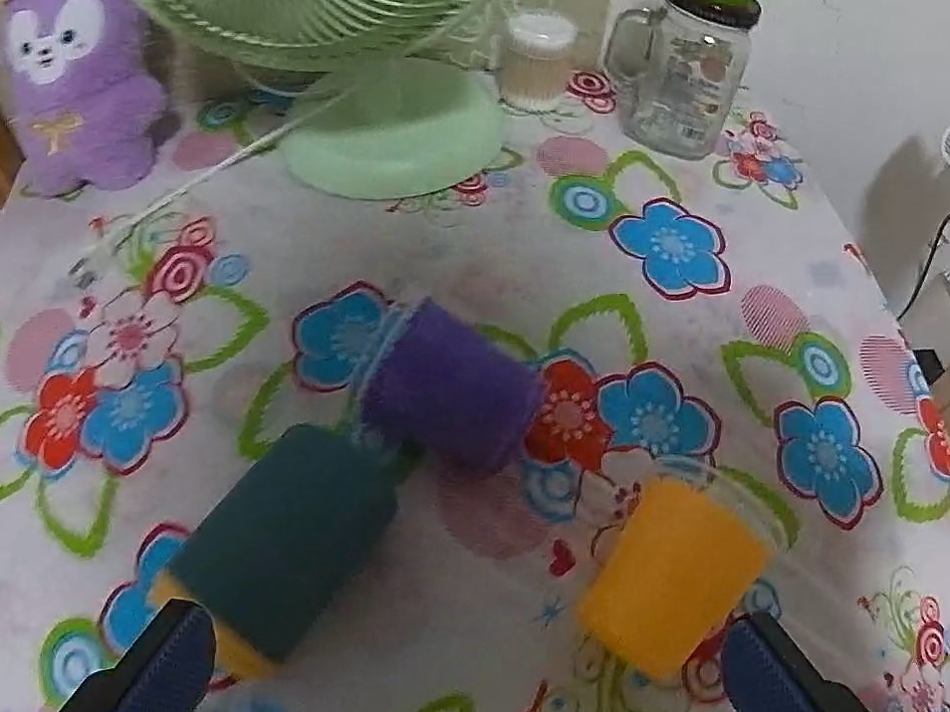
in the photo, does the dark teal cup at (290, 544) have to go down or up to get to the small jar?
up

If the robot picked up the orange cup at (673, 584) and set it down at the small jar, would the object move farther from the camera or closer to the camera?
farther

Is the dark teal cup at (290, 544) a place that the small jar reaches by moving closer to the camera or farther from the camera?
closer

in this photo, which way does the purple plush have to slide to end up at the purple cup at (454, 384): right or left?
right

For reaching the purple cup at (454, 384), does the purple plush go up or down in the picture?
down

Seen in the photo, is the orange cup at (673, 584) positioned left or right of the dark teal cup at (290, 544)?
right

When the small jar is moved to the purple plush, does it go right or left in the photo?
left

